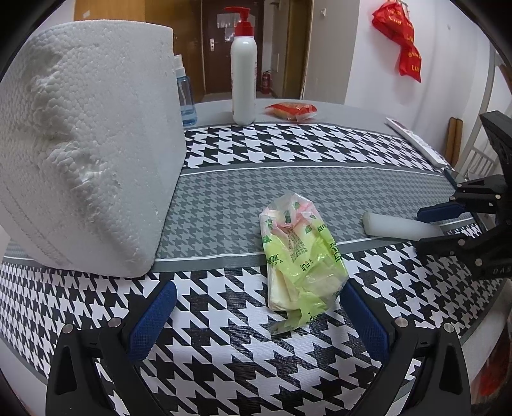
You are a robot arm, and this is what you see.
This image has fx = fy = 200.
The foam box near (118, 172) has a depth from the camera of 8.4 cm.
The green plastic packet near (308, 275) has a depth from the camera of 10.0 cm.
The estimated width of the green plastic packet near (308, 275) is 4.3 cm.
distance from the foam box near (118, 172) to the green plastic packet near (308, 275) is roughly 11.6 cm
